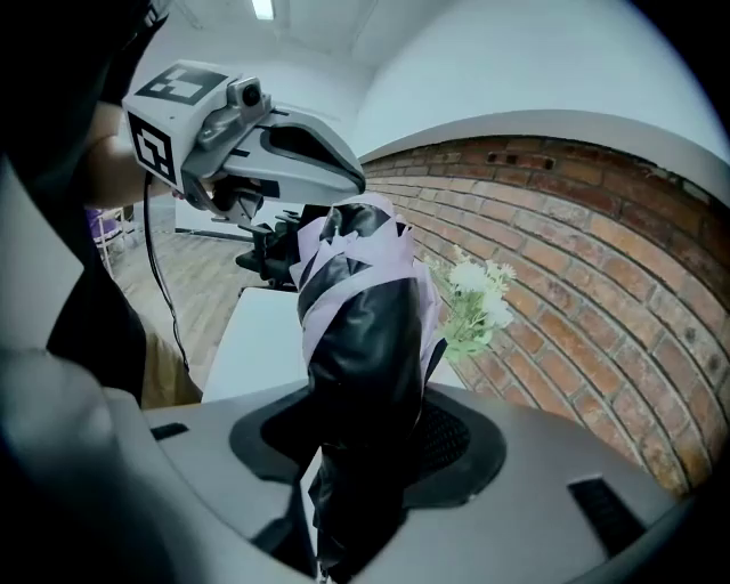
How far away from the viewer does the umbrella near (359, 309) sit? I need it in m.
0.069 m

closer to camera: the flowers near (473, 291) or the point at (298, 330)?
the flowers near (473, 291)

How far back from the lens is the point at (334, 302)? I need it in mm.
70 mm

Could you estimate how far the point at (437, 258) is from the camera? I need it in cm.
59.9 cm

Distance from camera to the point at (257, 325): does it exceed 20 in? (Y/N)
N

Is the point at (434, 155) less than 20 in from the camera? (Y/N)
N

